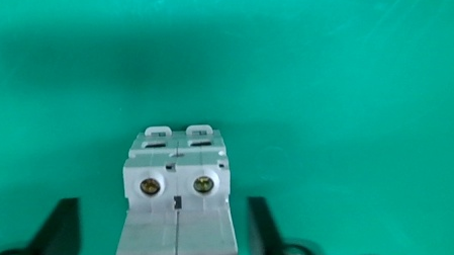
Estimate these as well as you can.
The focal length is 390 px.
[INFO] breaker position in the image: [176, 231]
